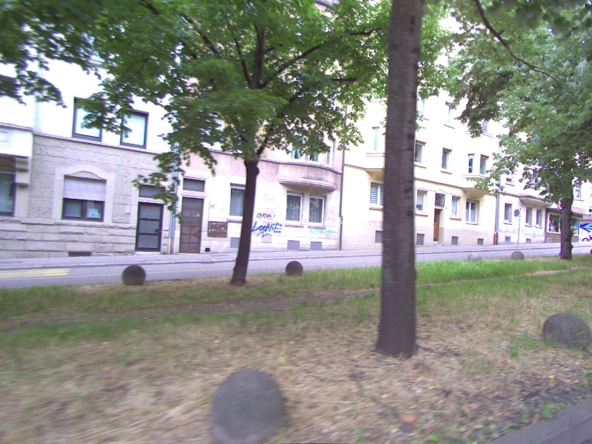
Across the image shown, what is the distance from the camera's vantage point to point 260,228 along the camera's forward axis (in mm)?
19421

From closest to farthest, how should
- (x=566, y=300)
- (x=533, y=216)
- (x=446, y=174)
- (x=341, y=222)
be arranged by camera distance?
(x=566, y=300)
(x=341, y=222)
(x=446, y=174)
(x=533, y=216)

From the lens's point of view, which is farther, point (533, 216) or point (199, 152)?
point (533, 216)

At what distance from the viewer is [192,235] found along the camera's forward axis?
59.1 ft

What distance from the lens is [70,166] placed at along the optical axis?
1538 centimetres

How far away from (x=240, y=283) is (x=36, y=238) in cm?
1144

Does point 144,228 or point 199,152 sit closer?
point 199,152

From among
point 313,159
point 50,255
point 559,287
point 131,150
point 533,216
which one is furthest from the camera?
point 533,216

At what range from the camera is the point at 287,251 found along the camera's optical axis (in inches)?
723

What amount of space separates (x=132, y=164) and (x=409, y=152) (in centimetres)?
1562

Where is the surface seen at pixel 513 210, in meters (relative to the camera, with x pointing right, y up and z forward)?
(17.64, 0.92, 28.62)

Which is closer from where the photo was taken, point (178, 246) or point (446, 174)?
point (178, 246)

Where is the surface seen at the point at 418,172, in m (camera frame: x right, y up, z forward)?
(8.67, 3.33, 25.23)

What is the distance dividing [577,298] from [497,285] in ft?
4.39

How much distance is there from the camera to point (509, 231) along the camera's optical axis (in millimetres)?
30982

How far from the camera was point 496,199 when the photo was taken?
29834 millimetres

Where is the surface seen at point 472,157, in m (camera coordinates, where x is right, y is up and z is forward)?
(13.56, 4.76, 27.22)

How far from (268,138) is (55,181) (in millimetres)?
11624

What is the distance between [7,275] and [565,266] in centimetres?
1603

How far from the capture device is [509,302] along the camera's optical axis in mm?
6035

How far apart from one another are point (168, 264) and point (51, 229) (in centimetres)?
566

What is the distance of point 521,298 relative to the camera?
6193 millimetres

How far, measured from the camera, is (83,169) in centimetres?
1559
